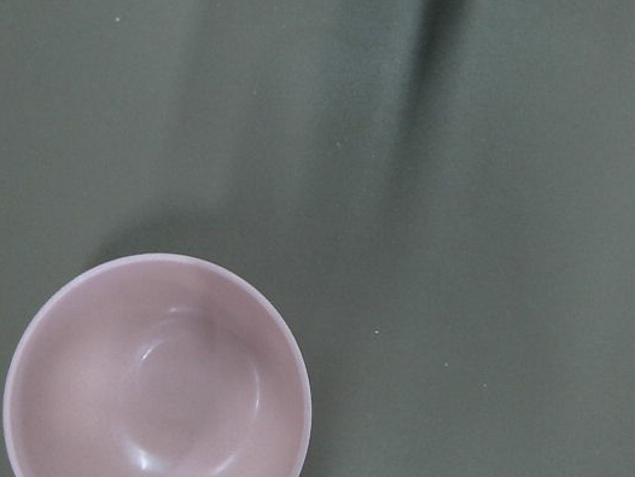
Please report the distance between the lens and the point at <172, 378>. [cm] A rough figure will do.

29 centimetres

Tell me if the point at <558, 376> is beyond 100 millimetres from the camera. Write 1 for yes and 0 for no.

1

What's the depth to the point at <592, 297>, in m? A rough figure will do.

0.29 metres

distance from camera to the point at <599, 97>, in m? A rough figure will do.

0.30 metres

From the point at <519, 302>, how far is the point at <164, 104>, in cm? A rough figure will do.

22 centimetres

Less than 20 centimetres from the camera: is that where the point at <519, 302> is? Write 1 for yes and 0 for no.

0

